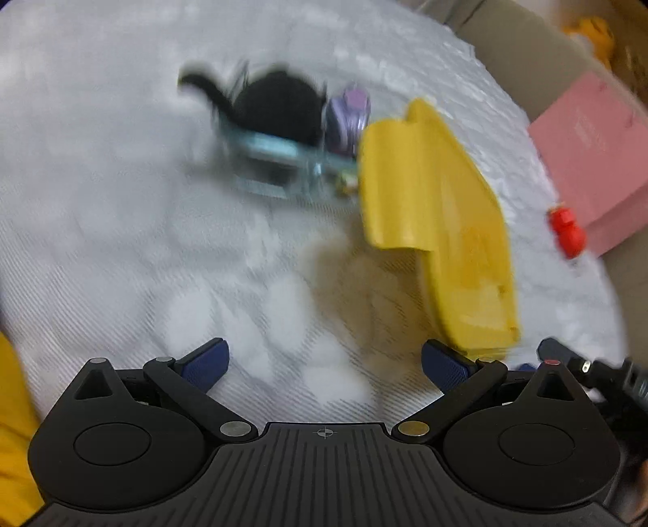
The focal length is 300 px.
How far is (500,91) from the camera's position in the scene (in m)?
0.67

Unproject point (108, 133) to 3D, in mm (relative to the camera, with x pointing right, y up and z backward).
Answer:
(-183, 114, -190)

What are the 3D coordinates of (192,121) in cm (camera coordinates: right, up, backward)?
(-11.5, 12.7, -22.4)

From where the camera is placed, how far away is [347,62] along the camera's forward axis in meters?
0.37

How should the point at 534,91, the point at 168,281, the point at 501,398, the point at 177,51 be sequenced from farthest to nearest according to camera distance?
the point at 534,91 → the point at 177,51 → the point at 168,281 → the point at 501,398

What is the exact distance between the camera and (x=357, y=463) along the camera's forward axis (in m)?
0.05

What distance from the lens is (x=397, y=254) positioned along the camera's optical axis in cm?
23.3

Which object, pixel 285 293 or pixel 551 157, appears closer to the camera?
pixel 285 293

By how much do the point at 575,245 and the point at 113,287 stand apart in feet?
1.80

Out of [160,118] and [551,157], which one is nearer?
[160,118]

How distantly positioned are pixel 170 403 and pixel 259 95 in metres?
0.20

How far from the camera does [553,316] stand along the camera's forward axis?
0.945 feet

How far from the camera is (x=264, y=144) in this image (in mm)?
178

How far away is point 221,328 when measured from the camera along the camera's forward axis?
164mm

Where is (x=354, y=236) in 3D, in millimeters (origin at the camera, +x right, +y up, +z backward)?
(22, 24, -227)

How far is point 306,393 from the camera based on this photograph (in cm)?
16.5

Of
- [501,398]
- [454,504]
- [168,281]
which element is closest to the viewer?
[454,504]

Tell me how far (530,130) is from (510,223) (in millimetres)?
467

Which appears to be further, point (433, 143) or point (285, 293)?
point (285, 293)

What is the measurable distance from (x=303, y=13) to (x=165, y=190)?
515 millimetres

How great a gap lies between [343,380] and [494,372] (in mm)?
110

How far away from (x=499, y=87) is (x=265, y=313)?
0.97 meters

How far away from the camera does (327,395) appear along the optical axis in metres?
0.17
